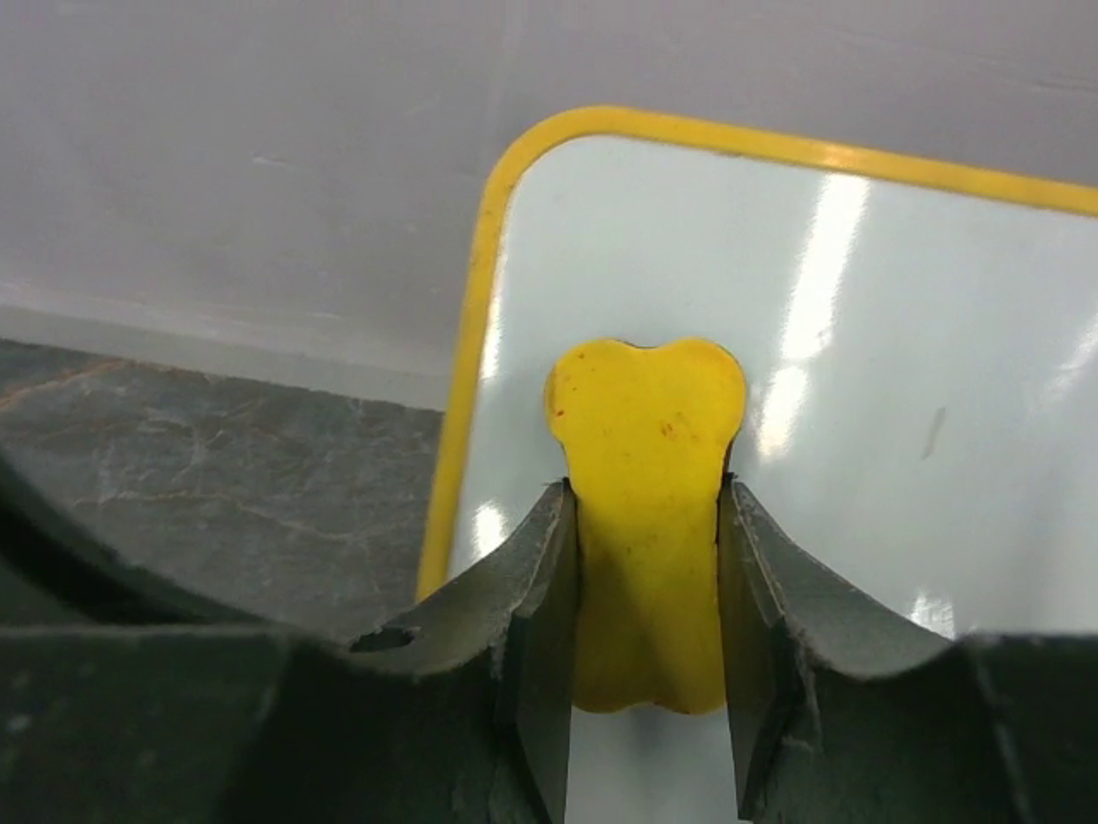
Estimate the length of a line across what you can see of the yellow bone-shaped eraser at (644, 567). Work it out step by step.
True size ≈ 6.5 cm
Edges: (644, 349), (644, 701)
Size in the image = 701 - 349 = 352 px
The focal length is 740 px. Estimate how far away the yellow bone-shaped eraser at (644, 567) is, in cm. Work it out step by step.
Depth = focal length × true size / size in the image = 740 × 6.5 / 352 = 13.7 cm
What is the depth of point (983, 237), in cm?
15.4
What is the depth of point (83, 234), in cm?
34.1
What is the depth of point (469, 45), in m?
0.252
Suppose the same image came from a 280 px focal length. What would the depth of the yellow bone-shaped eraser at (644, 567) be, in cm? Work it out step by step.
Depth = focal length × true size / size in the image = 280 × 6.5 / 352 = 5.2 cm
